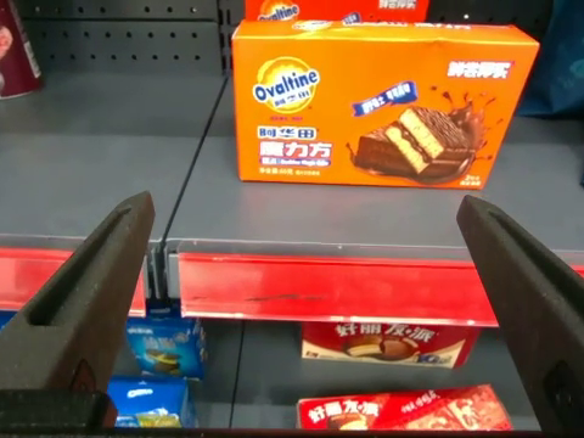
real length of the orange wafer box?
18.1 centimetres
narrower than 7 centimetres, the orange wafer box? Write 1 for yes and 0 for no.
0
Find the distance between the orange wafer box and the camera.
25.8 centimetres
